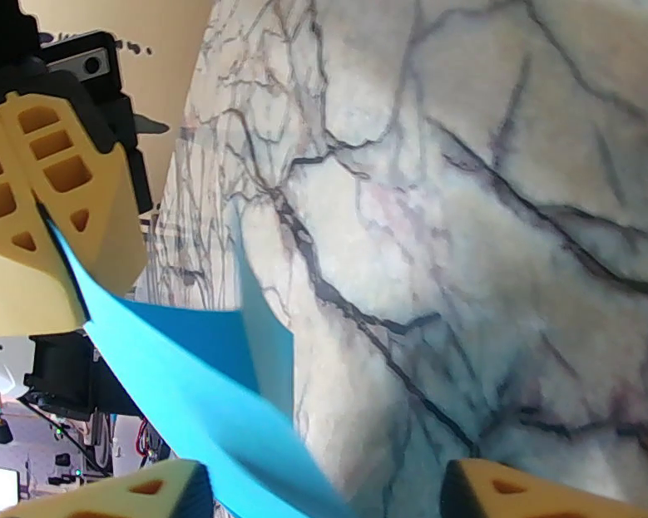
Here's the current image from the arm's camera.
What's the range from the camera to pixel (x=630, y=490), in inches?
It's about 3.5 in away.
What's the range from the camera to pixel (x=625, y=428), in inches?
It's about 3.7 in away.
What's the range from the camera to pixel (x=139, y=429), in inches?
It's about 21.5 in away.
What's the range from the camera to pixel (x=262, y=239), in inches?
It's about 12.3 in away.
